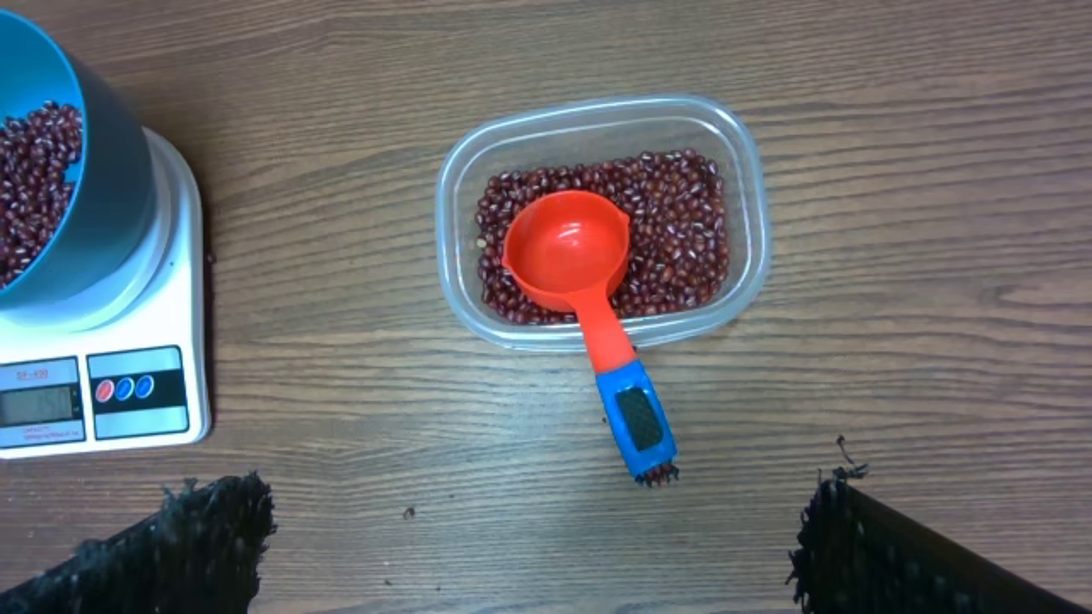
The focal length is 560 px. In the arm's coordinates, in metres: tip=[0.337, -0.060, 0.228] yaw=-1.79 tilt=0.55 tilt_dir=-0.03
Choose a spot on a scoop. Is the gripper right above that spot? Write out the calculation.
Scoop: pixel (567, 239)
Where the gripper would land: (589, 409)
Gap right in the picture ≈ -0.010 m
Gap up in the picture ≈ 0.095 m
Picture right, in the arm's axes = (cos(yaw), sin(yaw)) = (cos(-1.79), sin(-1.79)) = (-0.217, -0.976)
Picture up, in the arm's axes = (-sin(yaw), cos(yaw)) = (0.976, -0.217)
Move = gap right × picture right + gap up × picture up = -0.010 × (-0.217, -0.976) + 0.095 × (0.976, -0.217) = (0.095, -0.011) m
Goal = tip + move = (0.337, -0.060) + (0.095, -0.011) = (0.432, -0.071) m
Length of the move = √(0.095² + (-0.011)²) = 0.096 m
Lined up (within 0.02 m)? 0.096 ≥ 0.02, so no
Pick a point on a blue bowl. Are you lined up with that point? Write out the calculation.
Blue bowl: pixel (111, 207)
Where the gripper would land: (589, 409)
Gap right in the picture ≈ -0.252 m
Gap up in the picture ≈ 0.109 m
Picture right, in the arm's axes = (cos(yaw), sin(yaw)) = (cos(-1.79), sin(-1.79)) = (-0.217, -0.976)
Picture up, in the arm's axes = (-sin(yaw), cos(yaw)) = (0.976, -0.217)
Move = gap right × picture right + gap up × picture up = -0.252 × (-0.217, -0.976) + 0.109 × (0.976, -0.217) = (0.161, 0.222) m
Goal = tip + move = (0.337, -0.060) + (0.161, 0.222) = (0.498, 0.162) m
Length of the move = √(0.161² + 0.222²) = 0.274 m
Lined up (within 0.02 m)? 0.274 ≥ 0.02, so no
